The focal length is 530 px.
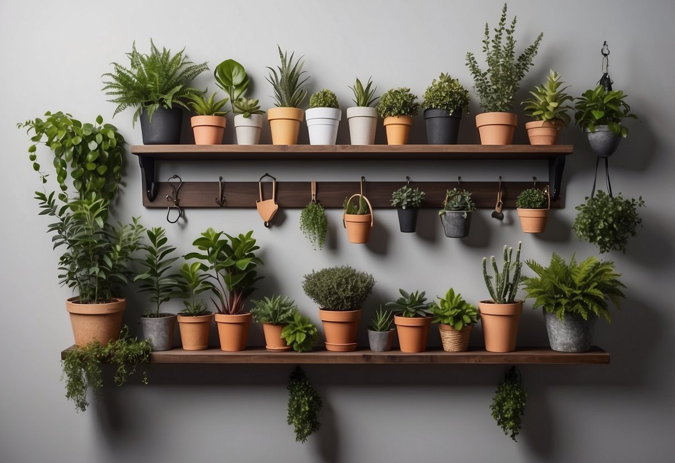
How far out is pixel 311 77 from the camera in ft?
7.26

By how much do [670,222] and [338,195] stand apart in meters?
1.37

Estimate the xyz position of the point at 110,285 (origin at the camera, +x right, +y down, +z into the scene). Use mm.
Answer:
(-904, 214, 2127)

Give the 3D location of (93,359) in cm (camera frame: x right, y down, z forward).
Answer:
(-91, 48, 199)

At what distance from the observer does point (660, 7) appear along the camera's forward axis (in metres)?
2.18

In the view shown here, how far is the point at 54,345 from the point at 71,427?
35cm

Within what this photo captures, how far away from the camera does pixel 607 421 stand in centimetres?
220

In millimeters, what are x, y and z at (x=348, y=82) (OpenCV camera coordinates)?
(46, -615, 2205)

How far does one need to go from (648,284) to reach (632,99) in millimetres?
762

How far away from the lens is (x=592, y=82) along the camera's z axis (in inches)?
86.0

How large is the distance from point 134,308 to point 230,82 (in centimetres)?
101

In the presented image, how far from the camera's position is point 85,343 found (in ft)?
6.68

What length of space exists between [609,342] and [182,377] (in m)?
1.78

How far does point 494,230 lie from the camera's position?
7.24 feet

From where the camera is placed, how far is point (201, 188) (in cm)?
221

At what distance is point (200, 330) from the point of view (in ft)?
6.87

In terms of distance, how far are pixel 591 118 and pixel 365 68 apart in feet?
2.98

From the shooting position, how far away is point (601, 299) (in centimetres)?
197
